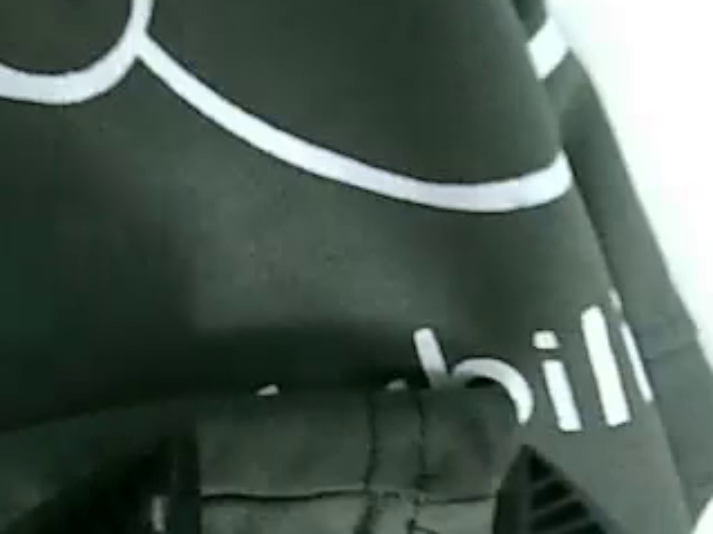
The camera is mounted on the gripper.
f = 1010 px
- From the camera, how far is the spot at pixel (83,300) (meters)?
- It's about 0.129 meters away.
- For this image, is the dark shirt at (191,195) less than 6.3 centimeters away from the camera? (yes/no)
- no
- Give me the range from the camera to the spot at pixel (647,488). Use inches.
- It's 5.8 inches away.
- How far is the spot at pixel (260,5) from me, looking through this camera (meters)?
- I'd say 0.121 meters.
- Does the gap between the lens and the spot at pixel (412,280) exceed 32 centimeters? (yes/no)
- no
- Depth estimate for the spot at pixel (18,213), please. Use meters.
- Estimated at 0.125 meters.
